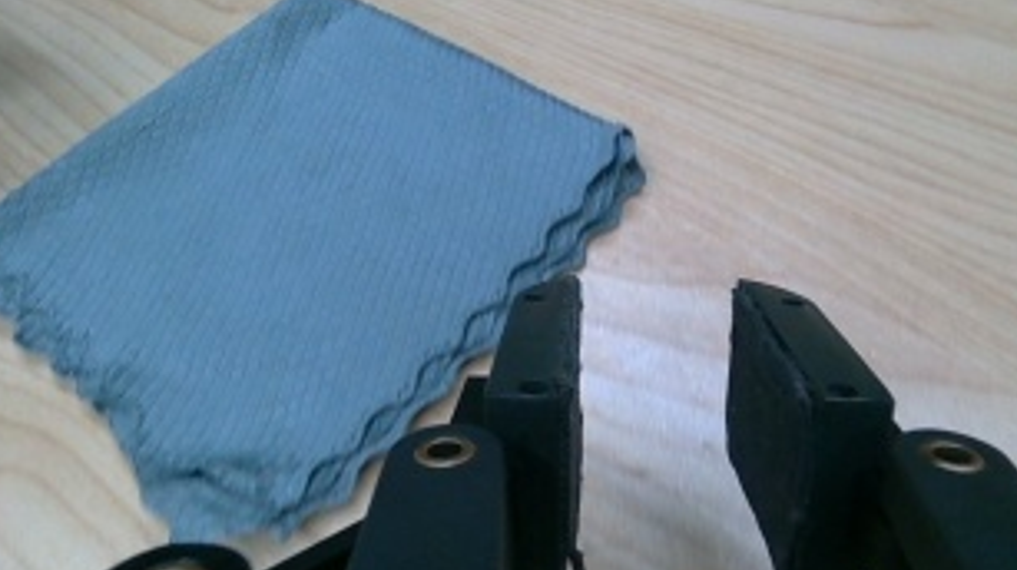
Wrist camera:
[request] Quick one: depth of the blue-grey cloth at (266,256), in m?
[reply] It's about 0.168 m away.
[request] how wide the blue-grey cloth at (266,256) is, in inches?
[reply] It's about 4.9 in across.
